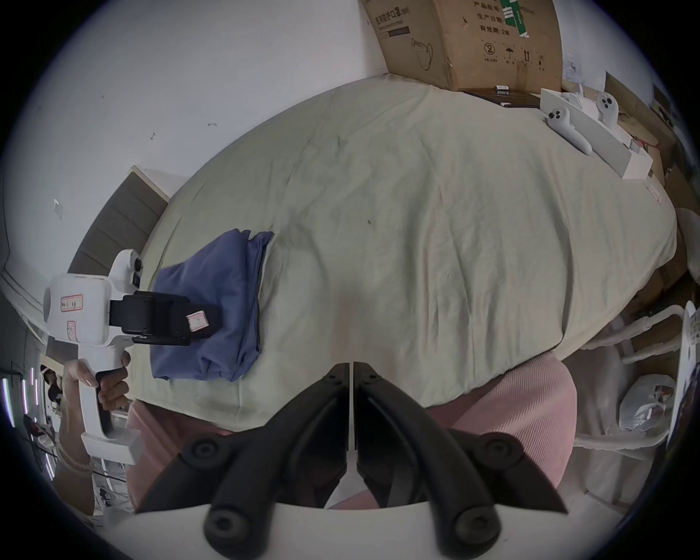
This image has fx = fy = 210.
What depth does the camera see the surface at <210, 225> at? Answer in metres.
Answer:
Roughly 0.368 metres
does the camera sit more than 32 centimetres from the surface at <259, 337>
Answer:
No
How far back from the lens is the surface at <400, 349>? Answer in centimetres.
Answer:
Roughly 15.0 centimetres
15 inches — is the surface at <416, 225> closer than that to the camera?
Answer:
Yes
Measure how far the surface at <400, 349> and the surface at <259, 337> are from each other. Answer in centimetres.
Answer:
Roughly 14.2 centimetres
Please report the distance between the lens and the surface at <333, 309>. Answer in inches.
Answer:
Roughly 7.3 inches
